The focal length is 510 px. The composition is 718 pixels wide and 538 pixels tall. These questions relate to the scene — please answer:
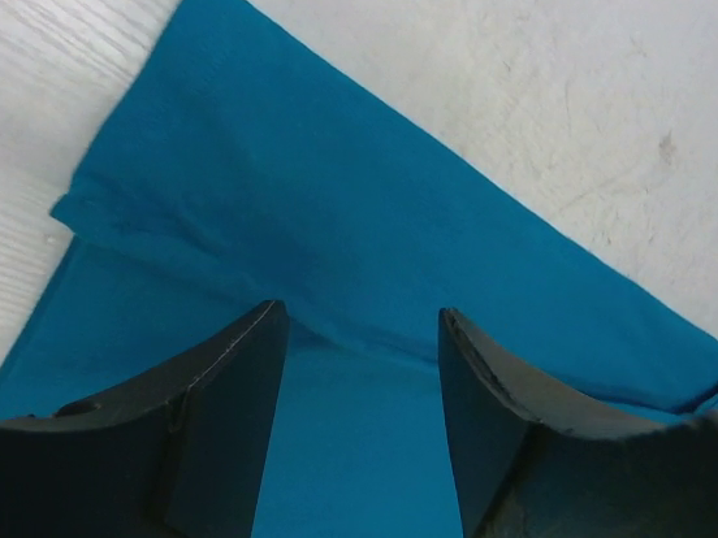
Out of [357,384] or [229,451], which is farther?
[357,384]

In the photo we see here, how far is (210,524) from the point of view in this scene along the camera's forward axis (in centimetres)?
9.0

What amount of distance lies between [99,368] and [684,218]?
34.3 centimetres

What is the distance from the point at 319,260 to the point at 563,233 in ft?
0.47

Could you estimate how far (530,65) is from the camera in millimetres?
244

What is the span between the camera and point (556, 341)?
30.2 cm

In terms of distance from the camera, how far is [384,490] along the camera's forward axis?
28.0 centimetres

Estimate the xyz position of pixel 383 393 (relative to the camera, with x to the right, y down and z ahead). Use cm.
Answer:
(1.2, 6.3, 26.2)

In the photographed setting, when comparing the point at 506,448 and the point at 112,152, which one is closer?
the point at 506,448

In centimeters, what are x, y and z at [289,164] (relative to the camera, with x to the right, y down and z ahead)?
(-2.8, -4.3, 21.0)

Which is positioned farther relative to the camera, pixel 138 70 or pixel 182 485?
pixel 138 70

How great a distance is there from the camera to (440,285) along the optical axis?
257mm

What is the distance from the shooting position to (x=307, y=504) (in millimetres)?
262

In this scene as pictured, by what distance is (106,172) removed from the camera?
0.18 m

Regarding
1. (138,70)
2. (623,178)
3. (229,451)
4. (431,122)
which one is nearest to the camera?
(229,451)

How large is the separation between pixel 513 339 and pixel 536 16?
0.17m

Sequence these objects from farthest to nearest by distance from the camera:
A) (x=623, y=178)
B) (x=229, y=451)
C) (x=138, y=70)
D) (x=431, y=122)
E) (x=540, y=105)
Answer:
(x=623, y=178) > (x=540, y=105) > (x=431, y=122) > (x=138, y=70) > (x=229, y=451)

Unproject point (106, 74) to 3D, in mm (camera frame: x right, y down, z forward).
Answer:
(-88, -67, 177)

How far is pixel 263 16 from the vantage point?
19.1 centimetres

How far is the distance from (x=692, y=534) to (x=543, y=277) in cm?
26.2

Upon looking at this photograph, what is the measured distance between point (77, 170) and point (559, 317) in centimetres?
25.5

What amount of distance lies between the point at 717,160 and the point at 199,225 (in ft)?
1.06

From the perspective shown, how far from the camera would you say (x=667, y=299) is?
33.8 centimetres
